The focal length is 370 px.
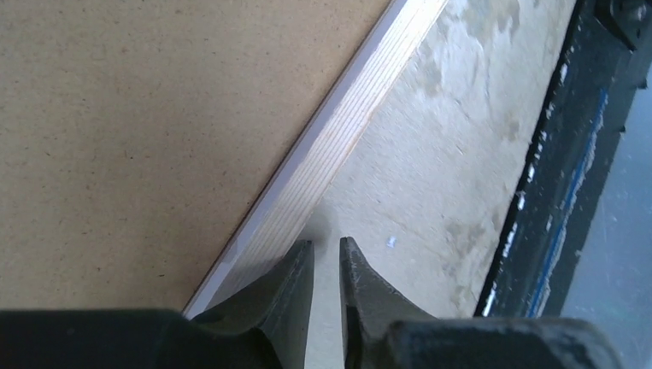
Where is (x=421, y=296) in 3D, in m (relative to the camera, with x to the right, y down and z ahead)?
(0.054, 0.063, 0.202)

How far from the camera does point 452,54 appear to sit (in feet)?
0.570

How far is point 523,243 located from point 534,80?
10.9 centimetres

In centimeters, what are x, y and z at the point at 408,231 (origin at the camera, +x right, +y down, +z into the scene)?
(4.2, 2.4, 18.4)

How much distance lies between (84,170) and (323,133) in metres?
0.075

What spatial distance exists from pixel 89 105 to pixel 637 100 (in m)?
0.378

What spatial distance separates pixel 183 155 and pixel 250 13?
0.165 feet

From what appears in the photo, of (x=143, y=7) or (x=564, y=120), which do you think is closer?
(x=143, y=7)

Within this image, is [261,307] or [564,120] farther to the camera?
[564,120]

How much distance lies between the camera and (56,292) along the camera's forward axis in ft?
0.349

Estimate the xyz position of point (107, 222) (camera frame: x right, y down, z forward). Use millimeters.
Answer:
(-64, 11, 111)

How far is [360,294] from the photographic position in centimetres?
8.7

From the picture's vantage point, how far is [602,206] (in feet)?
0.982

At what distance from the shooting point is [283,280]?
0.319ft

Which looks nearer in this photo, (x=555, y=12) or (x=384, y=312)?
(x=384, y=312)

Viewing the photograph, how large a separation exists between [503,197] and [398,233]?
0.296ft

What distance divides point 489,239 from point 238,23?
0.191m

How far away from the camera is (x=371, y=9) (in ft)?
0.469

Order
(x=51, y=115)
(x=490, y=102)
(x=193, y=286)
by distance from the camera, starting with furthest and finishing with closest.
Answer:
(x=490, y=102) > (x=193, y=286) > (x=51, y=115)

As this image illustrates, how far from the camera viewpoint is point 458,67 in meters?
0.178

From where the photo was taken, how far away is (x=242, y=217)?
134 mm

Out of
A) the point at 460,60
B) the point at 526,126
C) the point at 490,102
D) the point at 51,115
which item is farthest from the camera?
the point at 526,126

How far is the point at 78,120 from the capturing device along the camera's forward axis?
0.334 feet
